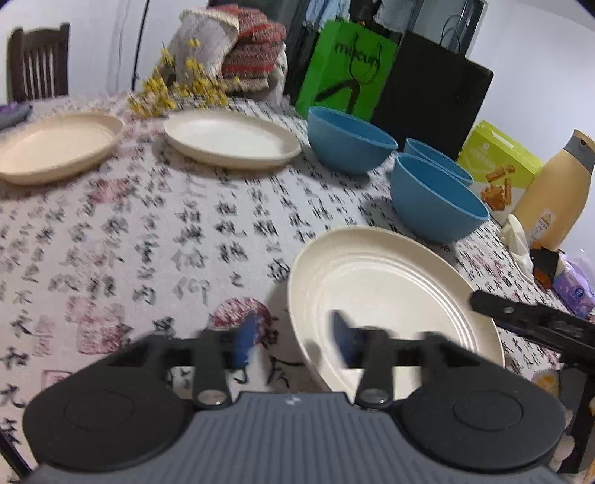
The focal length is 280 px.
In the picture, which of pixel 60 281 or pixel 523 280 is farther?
pixel 523 280

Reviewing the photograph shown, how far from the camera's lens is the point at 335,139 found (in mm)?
370

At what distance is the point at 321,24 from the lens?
6.674 ft

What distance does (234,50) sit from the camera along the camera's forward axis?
90.8cm

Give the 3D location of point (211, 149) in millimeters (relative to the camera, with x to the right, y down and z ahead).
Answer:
(-119, -140, 368)

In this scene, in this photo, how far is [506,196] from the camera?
52.9cm

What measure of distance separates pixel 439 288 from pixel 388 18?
3372mm

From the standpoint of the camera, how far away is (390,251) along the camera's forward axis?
261 mm

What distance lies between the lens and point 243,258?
22.8 cm

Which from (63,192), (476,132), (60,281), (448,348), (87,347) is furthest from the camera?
(476,132)

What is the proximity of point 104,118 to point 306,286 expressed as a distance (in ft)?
1.299

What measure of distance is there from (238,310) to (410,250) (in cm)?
17.5

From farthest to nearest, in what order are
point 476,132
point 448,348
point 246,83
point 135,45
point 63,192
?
point 135,45
point 246,83
point 476,132
point 63,192
point 448,348

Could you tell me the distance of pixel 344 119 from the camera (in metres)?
0.472

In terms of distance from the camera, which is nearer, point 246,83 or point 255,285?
point 255,285

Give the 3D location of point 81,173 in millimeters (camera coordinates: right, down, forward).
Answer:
(-250, -87, 248)

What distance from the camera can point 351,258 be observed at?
243mm

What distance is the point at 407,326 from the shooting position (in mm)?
208

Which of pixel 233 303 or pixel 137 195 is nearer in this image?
pixel 233 303

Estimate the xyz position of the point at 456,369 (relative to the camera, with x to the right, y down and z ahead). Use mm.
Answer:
(46, 34, 63)

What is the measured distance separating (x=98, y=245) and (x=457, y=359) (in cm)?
24.6

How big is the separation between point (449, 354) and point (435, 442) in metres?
0.045

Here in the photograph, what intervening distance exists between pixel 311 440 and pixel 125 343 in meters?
0.146
